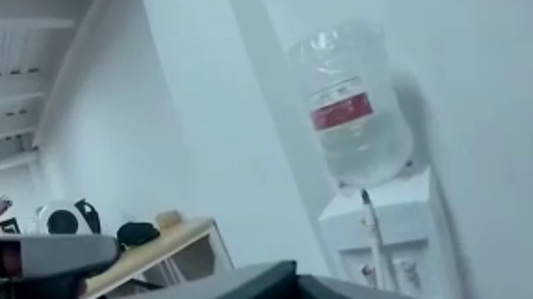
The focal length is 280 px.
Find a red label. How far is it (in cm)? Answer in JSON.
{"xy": [353, 108], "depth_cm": 69.2}
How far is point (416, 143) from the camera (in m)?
0.979
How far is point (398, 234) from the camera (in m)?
0.641
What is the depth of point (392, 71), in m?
0.987
